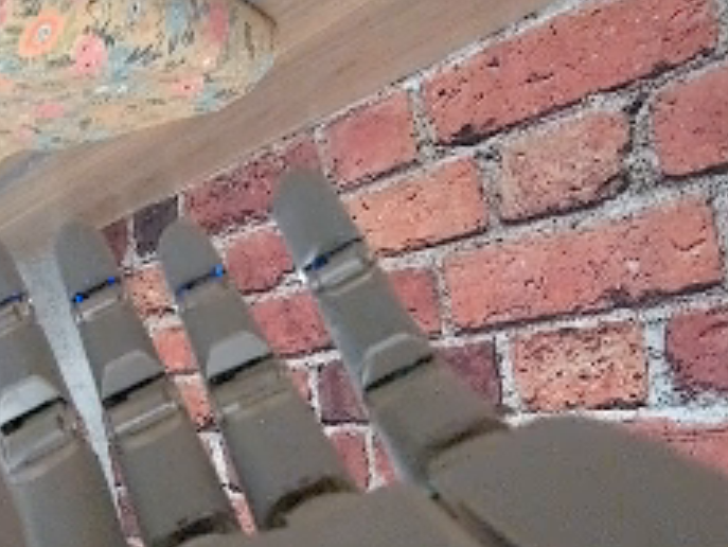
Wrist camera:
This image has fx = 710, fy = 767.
The estimated depth of the point at [513, 335] from the camera is 65 centimeters.
The estimated depth of the point at [704, 109] from the camera is 58 centimeters.
The estimated depth of the point at [554, 65] from the camera is 62 centimeters.
The estimated depth of the point at [605, 411] from the camera is 62 centimeters.
The estimated depth of the point at [494, 1] from the camera is 58 centimeters.
The estimated depth of the point at [338, 173] from the camera is 72 centimeters.
A string stretched from the point at [605, 411] to the point at [354, 160] would measure 28 centimeters.
